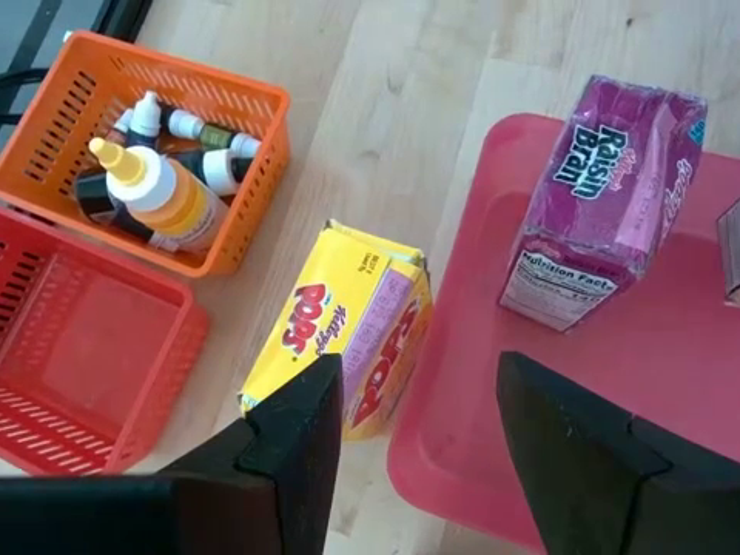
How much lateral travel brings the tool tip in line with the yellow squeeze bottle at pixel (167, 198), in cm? 10.5 cm to the left
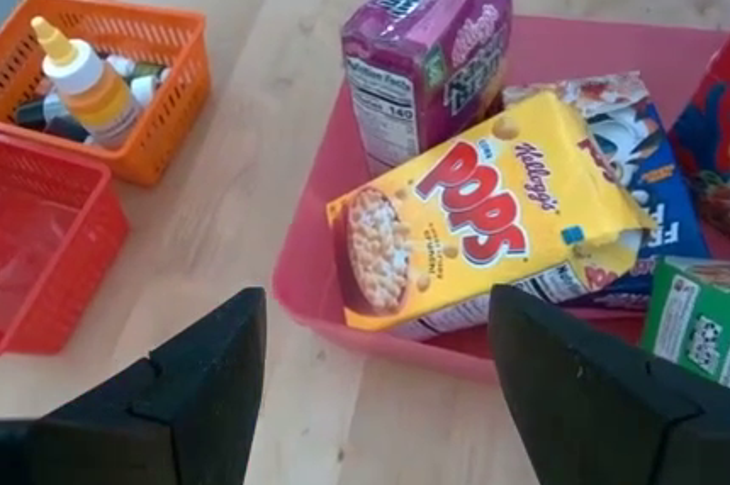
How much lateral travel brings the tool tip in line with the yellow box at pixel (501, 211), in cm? 6.2 cm to the right
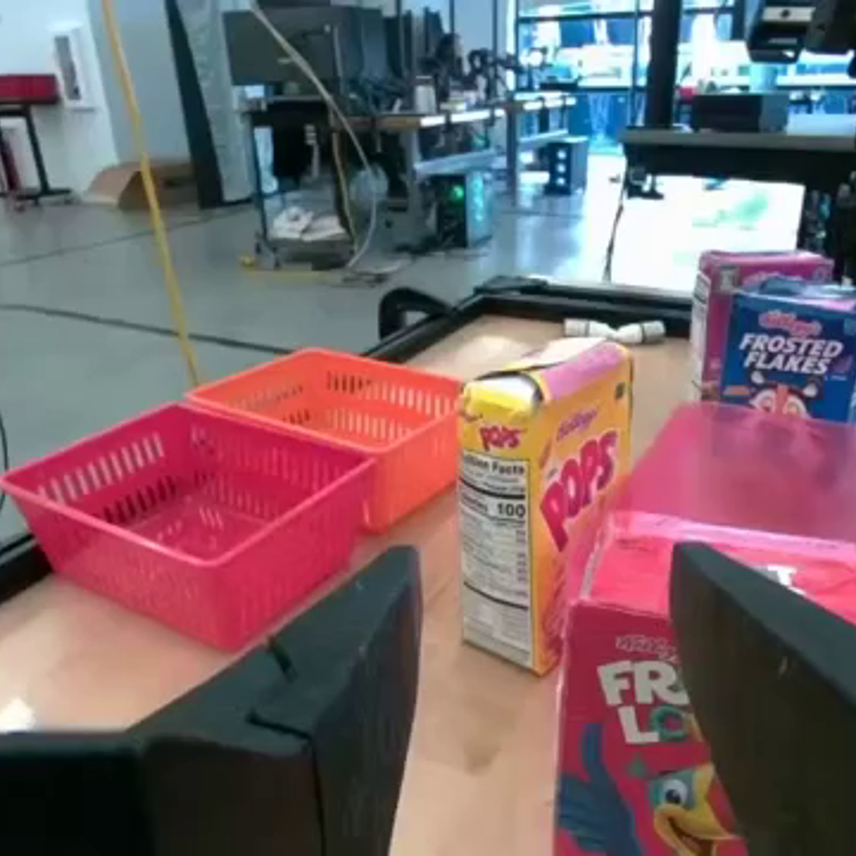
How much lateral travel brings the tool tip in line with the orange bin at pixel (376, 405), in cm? 7.3 cm to the left
